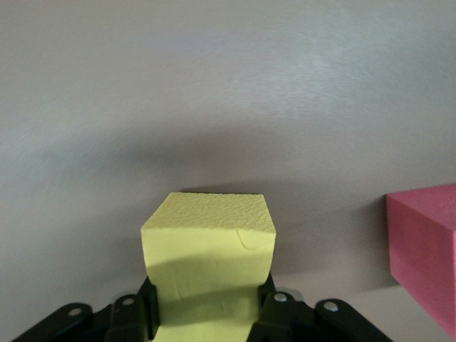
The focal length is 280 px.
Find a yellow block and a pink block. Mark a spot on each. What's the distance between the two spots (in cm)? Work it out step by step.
Yellow block: pixel (208, 242), depth ≈ 11.9 cm
Pink block: pixel (422, 215), depth ≈ 14.5 cm
Gap in the image plane ≈ 11.1 cm
Depth gap = 14.5 − 11.9 = 2.6 cm
Distance = √(gap in the image plane² + depth gap²) = √(11.1² + 2.6²) = 11.4 cm
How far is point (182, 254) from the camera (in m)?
0.120
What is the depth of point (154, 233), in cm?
11.8
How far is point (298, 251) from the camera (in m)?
0.188
